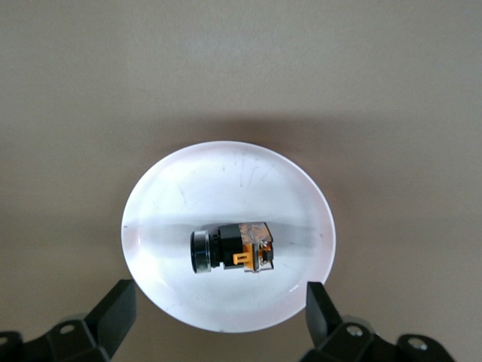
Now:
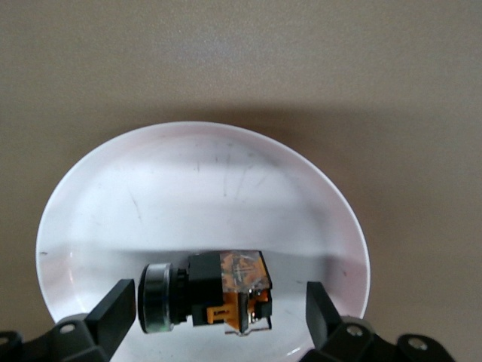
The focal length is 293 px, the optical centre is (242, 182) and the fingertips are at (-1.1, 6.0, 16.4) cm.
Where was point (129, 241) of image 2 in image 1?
[178, 218]
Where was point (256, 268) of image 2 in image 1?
[262, 231]
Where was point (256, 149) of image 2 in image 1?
[260, 156]
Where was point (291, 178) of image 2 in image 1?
[283, 173]
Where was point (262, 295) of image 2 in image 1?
[267, 246]
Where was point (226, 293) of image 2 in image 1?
[244, 245]
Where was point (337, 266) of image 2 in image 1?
[315, 230]
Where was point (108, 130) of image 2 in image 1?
[164, 146]
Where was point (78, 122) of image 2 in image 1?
[146, 141]
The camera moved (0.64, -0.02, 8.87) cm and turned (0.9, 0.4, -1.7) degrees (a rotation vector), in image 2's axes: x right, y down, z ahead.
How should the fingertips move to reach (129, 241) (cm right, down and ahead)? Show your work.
In image 1: (178, 218)
Lens distortion: small
Corrected for the turn = (178, 218) rotated by (-0.9, -0.4, 1.7) degrees = (175, 221)
Parallax in x = 175 − 129 = 46 px
Pixels from centre = 175 − 242 = -67 px
Depth = (focal length × move right − pixels from centre × move ahead) / parallax = (293 × 0.64 − (-67) × 8.87) / 46 = (187.52 − (-594.29)) / 46 = 781.81 / 46 = 17.0 cm
Right of the camera = (x − centre x) × depth / focal length = (129 − 242) × 17.0 / 293 = -6.6 cm
Down from the camera = (y − centre y) × depth / focal length = (241 − 182) × 17.0 / 293 = 3.4 cm
Offset = (right, down, depth) − fingertips = (-6.6, 3.4, 17.0) − (-1.1, 6.0, 16.4) = (-5.5, -2.6, 0.6) cm
Would closing now pinch that exact spot? no
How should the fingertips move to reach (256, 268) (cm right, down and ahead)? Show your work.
In image 1: (262, 231)
Lens distortion: small
Corrected for the turn = (262, 231) rotated by (-0.9, -0.4, 1.7) degrees = (258, 236)
Parallax in y = 236 − 268 = -32 px
Pixels from centre = 236 − 182 = 54 px
Depth = (focal length × move down − pixels from centre × move ahead) / parallax = (293 × (-0.02) − 54 × 8.87) / (-32) = (-5.86 − 478.98) / (-32) = -484.84 / (-32) = 15.2 cm
Right of the camera = (x − centre x) × depth / focal length = (256 − 242) × 15.2 / 293 = 0.7 cm
Down from the camera = (y − centre y) × depth / focal length = (268 − 182) × 15.2 / 293 = 4.5 cm
Offset = (right, down, depth) − fingertips = (0.7, 4.5, 15.2) − (-1.1, 6.0, 16.4) = (1.8, -1.5, -1.2) cm
Would closing now pinch that exact spot? maybe
